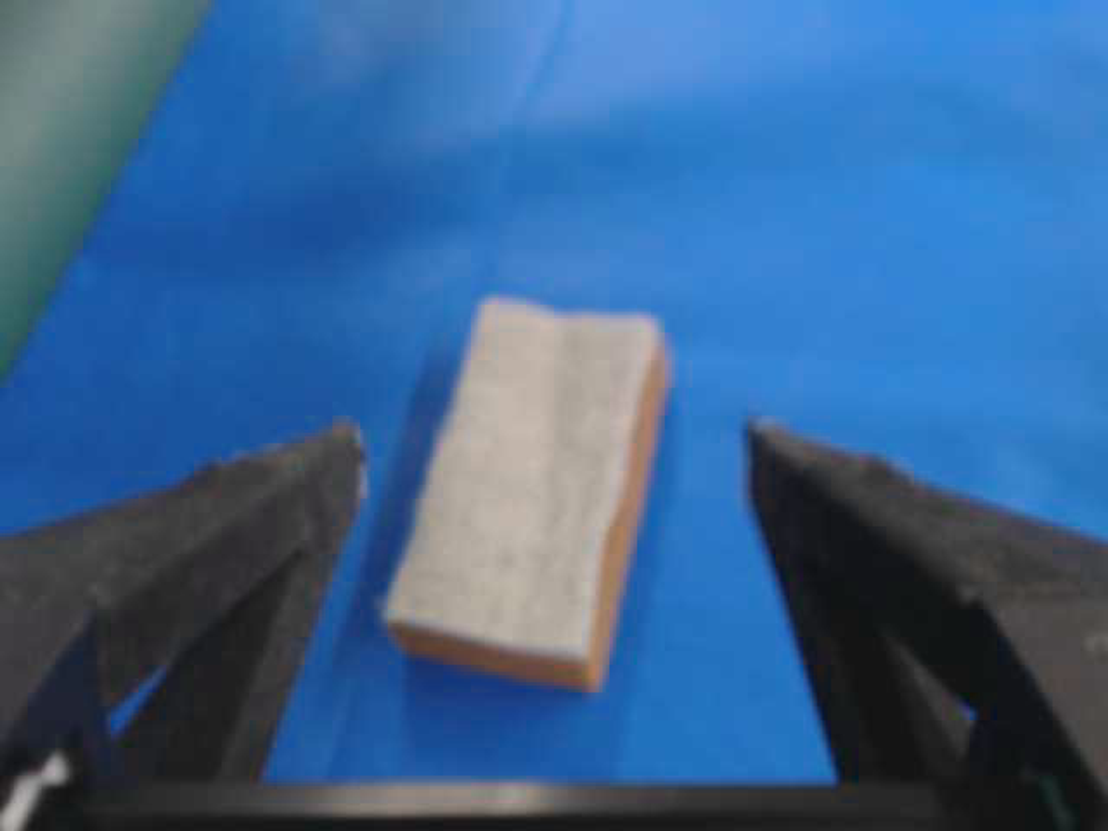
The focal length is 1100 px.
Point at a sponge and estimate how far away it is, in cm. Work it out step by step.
Location: (528, 490)
Edge pixels: (488, 671), (570, 314)
Apparent size = √((570 − 488)² + (671 − 314)²) = 366 px
Real size ≈ 10.0 cm
Depth = focal length × real size / apparent size = 1100 × 10.0 / 366 = 30.1 cm
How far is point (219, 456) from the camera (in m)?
0.343
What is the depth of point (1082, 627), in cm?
9.0
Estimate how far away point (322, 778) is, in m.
0.285
